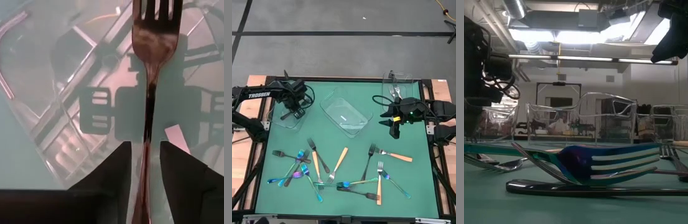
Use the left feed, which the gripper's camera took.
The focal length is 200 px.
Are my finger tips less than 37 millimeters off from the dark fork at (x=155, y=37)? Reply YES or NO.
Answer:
NO
